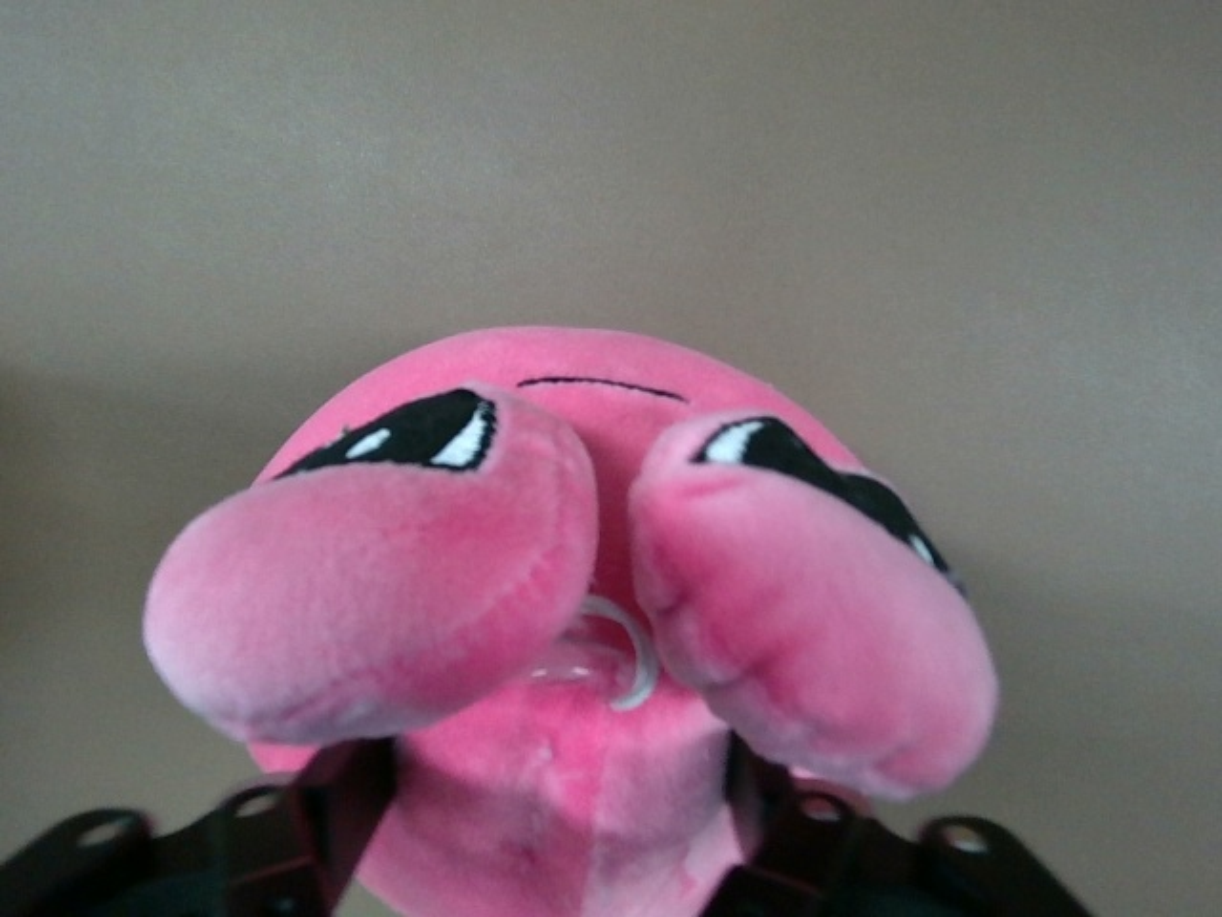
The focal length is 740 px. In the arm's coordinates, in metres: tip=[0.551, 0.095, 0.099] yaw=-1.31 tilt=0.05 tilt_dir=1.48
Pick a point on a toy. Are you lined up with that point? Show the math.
Toy: at (558, 558)
Spot straight below the gripper: (567, 730)
Gap right in the image ≈ 0.005 m
Gap up in the image ≈ 0.049 m
Image right, in the arm's axes = (cos(yaw), sin(yaw)) = (cos(-1.31), sin(-1.31)) = (0.258, -0.966)
Image up, in the arm's axes = (-sin(yaw), cos(yaw)) = (0.966, 0.258)
Move = gap right * image right + gap up * image up = 0.005 * (0.258, -0.966) + 0.049 * (0.966, 0.258) = (0.049, 0.008) m
Goal = tip + move = (0.551, 0.095) + (0.049, 0.008) = (0.600, 0.103) m
Distance to move = sqrt(0.049^2 + 0.008^2) = 0.050 m
Lined up (within 0.02 m)? 0.050 >= 0.02, so no
